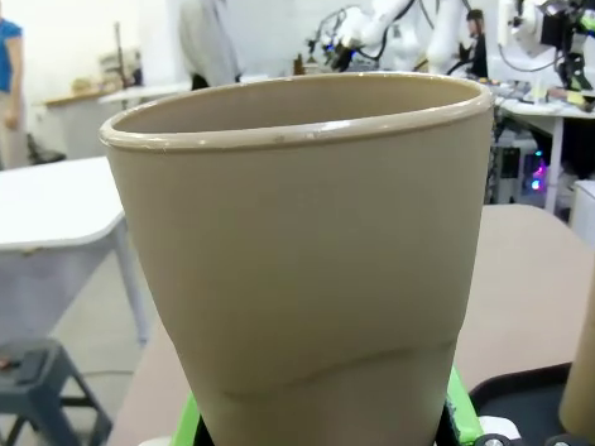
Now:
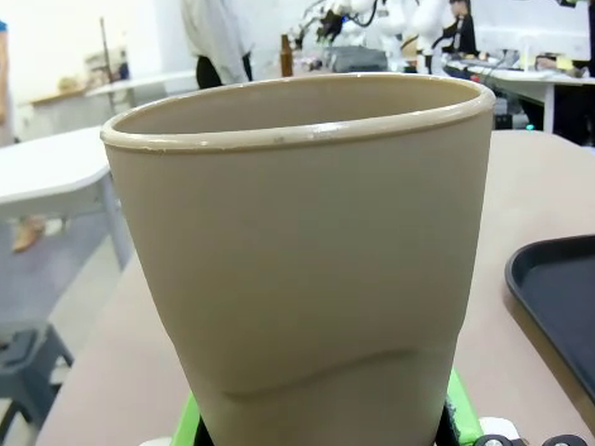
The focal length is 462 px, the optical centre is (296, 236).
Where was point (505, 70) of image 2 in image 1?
[516, 100]
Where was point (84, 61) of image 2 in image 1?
[97, 61]
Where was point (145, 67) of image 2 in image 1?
[159, 75]
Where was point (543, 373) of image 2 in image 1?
out of view
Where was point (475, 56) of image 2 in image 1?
[487, 81]
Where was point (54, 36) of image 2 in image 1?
[70, 37]
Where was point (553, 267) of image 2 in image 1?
[508, 396]
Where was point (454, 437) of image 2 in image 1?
on the gripper
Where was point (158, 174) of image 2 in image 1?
on the gripper
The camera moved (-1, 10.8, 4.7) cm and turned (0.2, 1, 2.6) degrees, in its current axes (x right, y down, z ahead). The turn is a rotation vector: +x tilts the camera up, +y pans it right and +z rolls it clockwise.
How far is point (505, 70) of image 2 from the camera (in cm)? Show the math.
Match in image 1: (516, 100)
Lens distortion: too large to triangulate
Depth by eye ≈ 196.8 cm
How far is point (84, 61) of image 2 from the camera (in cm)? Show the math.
Match in image 1: (97, 61)
Lens distortion: too large to triangulate
Depth by eye ≈ 353.9 cm
